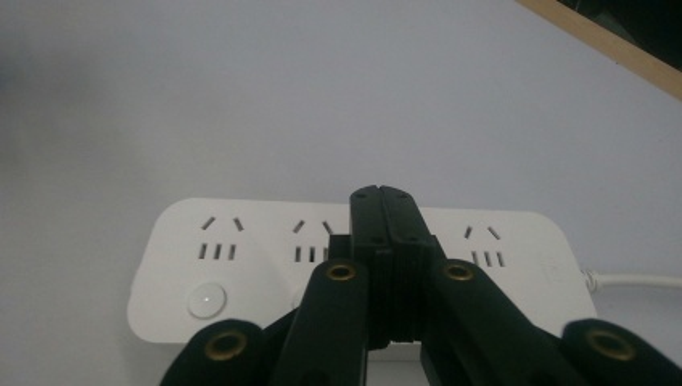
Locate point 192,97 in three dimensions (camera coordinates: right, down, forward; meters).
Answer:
(-0.109, -0.070, 0.255)

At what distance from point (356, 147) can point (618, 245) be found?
0.178 metres

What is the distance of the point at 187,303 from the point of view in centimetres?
14.2

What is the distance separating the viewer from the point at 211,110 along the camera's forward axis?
249mm

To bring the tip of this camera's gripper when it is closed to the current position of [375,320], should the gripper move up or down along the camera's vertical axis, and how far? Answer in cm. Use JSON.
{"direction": "down", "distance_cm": 2.1}

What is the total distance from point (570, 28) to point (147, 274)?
0.465 meters

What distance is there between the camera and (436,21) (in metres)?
0.353

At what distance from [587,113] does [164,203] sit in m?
0.330

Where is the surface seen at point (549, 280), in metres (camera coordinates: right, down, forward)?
(0.098, 0.041, 0.164)

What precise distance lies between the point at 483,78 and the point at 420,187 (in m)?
0.144

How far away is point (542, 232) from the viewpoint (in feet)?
0.588

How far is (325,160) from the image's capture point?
0.233m

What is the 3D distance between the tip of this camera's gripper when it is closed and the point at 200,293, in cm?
8.2

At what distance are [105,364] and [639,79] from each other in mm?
463

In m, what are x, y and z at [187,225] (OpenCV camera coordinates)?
(-0.071, 0.015, 0.162)

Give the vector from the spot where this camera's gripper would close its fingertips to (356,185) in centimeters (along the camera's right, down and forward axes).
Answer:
(0.1, -1.1, 11.2)

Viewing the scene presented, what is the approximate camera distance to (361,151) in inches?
9.49

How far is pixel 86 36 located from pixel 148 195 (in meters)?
0.179

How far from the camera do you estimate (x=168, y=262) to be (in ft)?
0.495

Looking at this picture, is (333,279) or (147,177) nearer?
(333,279)

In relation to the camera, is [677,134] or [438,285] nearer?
[438,285]

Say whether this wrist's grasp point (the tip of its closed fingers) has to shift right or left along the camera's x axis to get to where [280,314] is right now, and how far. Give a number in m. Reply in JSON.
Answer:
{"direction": "left", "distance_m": 0.033}

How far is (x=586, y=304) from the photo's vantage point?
0.521 ft

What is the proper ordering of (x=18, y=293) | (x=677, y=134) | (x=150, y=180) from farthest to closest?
(x=677, y=134), (x=150, y=180), (x=18, y=293)

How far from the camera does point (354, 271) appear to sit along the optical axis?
0.227ft

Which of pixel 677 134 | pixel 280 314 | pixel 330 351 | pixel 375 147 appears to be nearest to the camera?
pixel 330 351

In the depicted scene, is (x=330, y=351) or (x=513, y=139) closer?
(x=330, y=351)
